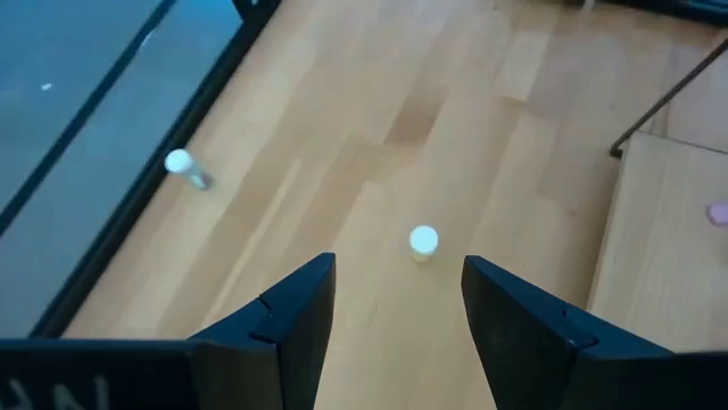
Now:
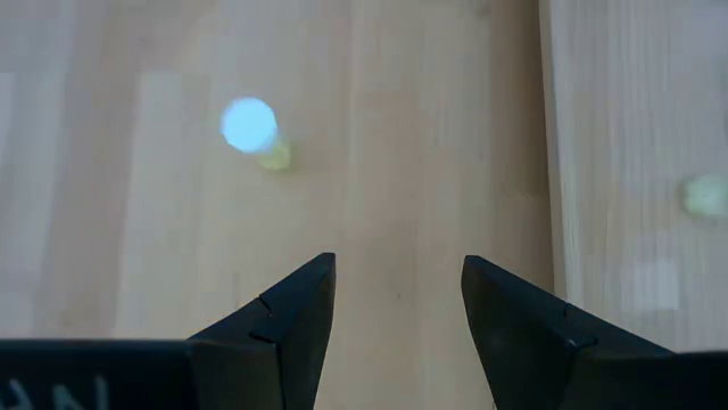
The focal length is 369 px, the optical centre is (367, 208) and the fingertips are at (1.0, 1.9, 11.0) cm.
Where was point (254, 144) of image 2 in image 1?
[423, 250]
